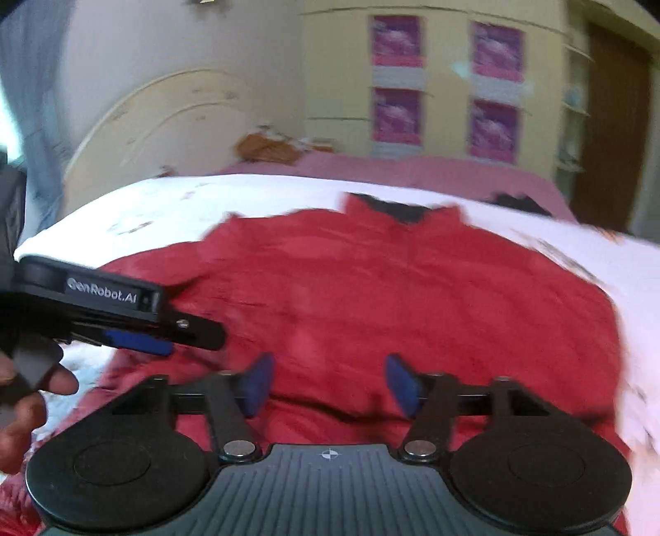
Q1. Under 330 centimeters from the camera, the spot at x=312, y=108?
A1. yep

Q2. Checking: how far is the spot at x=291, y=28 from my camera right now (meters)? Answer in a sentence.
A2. The spot at x=291, y=28 has a depth from the camera of 1.691 meters.

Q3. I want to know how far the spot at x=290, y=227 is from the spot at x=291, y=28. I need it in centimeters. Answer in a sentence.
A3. The segment joining the spot at x=290, y=227 and the spot at x=291, y=28 has a length of 223.2 centimeters.

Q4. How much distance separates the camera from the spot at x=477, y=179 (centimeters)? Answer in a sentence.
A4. The estimated depth of the spot at x=477, y=179 from the camera is 141.1 centimeters.

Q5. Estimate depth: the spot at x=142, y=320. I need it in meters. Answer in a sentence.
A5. The spot at x=142, y=320 has a depth from the camera of 0.132 meters.

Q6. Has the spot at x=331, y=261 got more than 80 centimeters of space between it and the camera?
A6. nope

